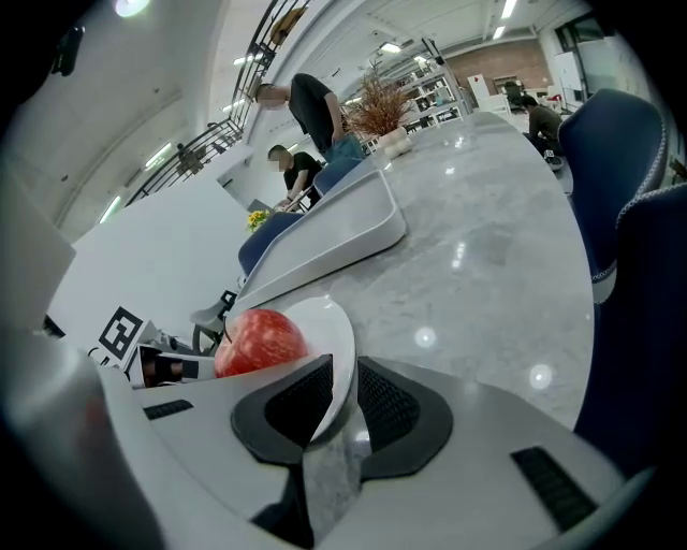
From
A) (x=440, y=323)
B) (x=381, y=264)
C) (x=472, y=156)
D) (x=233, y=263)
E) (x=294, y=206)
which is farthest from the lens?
(x=233, y=263)

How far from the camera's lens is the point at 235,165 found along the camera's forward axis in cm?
319.2

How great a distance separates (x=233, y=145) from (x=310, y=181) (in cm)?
371.2

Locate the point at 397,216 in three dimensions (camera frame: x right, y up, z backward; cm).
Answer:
(5.9, 6.9, -16.8)

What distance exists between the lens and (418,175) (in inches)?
10.39

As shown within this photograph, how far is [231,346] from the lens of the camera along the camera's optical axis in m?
0.099

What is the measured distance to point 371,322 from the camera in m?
0.135

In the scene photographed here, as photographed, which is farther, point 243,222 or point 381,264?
point 243,222

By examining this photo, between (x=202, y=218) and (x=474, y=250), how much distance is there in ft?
10.469

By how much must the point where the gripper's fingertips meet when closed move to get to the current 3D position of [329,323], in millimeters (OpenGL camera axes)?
(-8, 10, -45)

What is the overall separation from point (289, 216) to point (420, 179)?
1.891ft

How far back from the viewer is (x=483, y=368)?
0.220 feet

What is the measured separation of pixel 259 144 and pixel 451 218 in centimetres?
553.2

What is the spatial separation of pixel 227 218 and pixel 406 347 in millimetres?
3154

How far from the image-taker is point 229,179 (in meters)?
3.401

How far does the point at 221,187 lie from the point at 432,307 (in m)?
3.352

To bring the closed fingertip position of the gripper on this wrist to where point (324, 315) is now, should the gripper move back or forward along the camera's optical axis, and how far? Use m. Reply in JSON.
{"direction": "forward", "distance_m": 0.053}

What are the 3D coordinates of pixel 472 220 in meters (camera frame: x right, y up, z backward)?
(0.128, 0.058, -0.131)

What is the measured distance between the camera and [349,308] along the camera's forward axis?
0.528 ft

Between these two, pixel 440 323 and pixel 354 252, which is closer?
pixel 440 323

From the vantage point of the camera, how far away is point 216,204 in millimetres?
2139

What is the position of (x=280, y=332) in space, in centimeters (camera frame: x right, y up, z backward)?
(-4.8, -4.0, -11.4)

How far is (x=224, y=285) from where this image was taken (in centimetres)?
235.8

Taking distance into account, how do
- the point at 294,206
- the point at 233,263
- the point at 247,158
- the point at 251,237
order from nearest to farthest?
the point at 251,237 → the point at 294,206 → the point at 233,263 → the point at 247,158

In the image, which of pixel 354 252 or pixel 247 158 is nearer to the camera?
pixel 354 252

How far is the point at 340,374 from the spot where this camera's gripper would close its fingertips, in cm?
1.9

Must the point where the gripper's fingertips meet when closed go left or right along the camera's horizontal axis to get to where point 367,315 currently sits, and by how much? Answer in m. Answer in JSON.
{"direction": "right", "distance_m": 0.028}
